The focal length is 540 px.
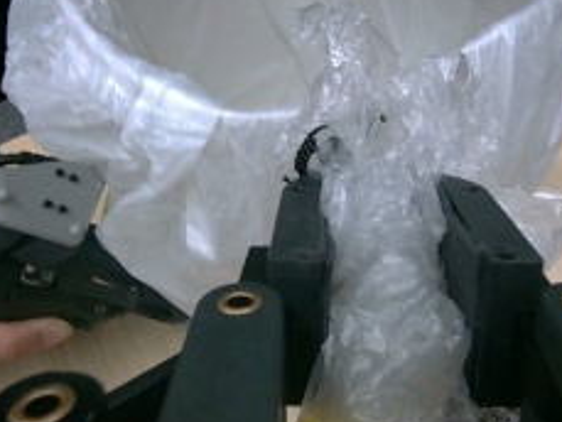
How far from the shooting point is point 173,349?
37.7 centimetres

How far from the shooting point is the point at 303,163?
0.362 ft

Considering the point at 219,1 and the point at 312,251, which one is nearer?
the point at 312,251

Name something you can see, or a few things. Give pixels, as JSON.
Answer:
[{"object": "crumpled clear plastic wrapper", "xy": [384, 256]}]

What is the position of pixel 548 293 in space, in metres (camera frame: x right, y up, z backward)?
(0.037, -0.011, -0.071)

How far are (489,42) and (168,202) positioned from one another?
0.398 ft

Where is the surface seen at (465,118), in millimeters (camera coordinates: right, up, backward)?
(43, 21, -119)

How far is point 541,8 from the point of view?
0.18 m

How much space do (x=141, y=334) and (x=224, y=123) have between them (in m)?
0.27

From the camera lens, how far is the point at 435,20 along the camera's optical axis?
0.29m

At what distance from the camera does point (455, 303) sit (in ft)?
0.28

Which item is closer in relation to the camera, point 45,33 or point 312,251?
point 312,251

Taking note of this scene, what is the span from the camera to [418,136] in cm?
11.1

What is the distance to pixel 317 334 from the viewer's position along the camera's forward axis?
8.0cm

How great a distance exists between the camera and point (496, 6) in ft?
0.83

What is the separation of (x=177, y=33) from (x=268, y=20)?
2.47 inches

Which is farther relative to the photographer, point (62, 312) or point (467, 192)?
point (62, 312)

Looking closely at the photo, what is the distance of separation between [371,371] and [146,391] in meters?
0.03
